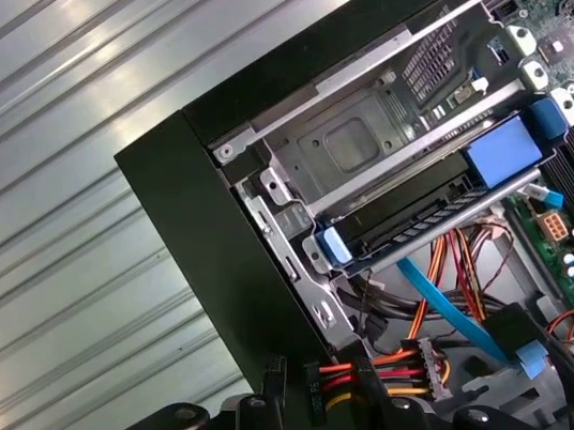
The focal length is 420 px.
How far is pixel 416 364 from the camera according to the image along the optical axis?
170mm

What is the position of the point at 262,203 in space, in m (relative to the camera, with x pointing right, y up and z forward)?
(-0.010, 0.005, 0.178)

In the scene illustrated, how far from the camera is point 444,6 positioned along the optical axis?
0.170m

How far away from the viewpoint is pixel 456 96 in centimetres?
25.2

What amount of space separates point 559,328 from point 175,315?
0.303 m

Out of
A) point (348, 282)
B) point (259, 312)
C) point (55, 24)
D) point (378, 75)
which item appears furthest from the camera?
point (55, 24)

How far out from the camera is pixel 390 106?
33.6 centimetres

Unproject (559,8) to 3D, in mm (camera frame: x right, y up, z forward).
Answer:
(196, 149, 302)

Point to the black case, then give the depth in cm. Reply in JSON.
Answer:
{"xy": [216, 241], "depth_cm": 17.4}

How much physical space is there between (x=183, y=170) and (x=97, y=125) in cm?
22.8

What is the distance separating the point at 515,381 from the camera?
276mm

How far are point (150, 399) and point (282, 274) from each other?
251 mm

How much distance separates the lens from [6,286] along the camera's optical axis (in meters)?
0.367

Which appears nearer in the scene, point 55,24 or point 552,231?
point 552,231

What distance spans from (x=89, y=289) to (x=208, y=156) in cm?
24.9

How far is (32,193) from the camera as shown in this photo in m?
0.365

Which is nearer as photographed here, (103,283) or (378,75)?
(378,75)

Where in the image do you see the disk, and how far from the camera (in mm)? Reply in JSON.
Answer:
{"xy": [417, 210], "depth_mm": 188}

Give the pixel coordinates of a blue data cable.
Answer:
(446, 307)

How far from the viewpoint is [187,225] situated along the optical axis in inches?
6.90
